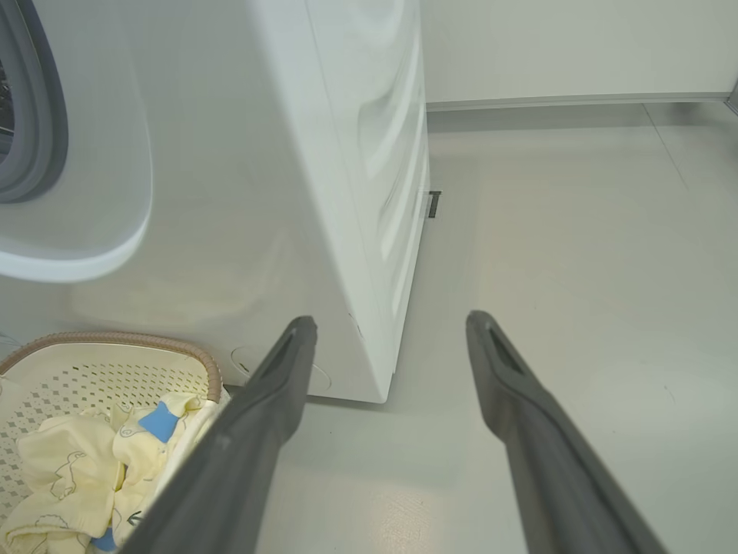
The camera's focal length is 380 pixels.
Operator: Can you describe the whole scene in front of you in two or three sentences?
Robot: A white front-loading laundry machine stands on a smooth, pale grey floor, with part of its round door opening visible at the left edge. Below it at the lower left is a cream perforated basket with a brown rim, holding pale yellow cloth with printed patterns and blue patches. My two dark grey gripper fingers reach in from the bottom, and a plain white panel runs along the top right.
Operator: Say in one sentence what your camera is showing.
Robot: My two grey gripper fingers are in front of a white front-loading laundry machine, with a basket of pale yellow patterned cloth at the lower left.
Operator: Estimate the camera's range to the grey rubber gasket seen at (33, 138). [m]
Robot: Roughly 0.246 meters.
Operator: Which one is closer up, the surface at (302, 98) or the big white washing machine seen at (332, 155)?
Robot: The surface at (302, 98) sits closer.
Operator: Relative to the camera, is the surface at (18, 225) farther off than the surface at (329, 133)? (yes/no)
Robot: yes
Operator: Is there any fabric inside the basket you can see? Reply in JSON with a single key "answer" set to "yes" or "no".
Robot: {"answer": "yes"}
